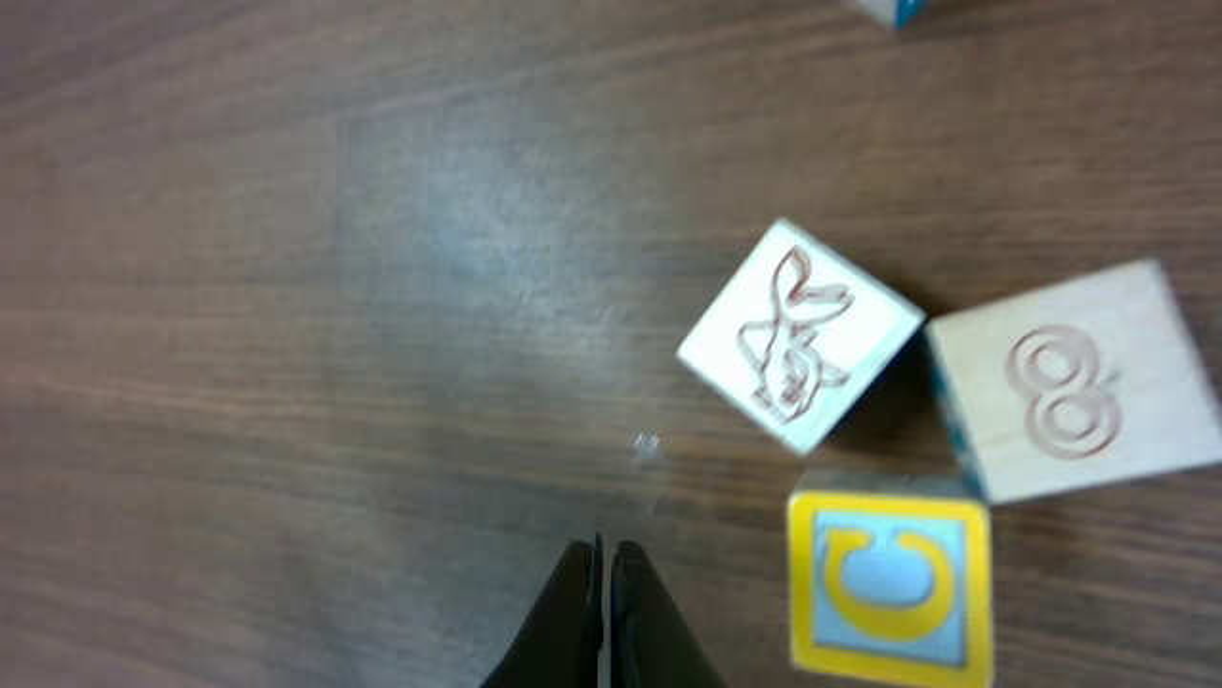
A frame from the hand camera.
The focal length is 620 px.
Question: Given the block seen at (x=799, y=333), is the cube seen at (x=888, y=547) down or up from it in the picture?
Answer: down

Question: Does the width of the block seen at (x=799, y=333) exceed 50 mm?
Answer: nope

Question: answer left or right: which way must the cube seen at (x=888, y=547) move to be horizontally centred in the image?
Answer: left

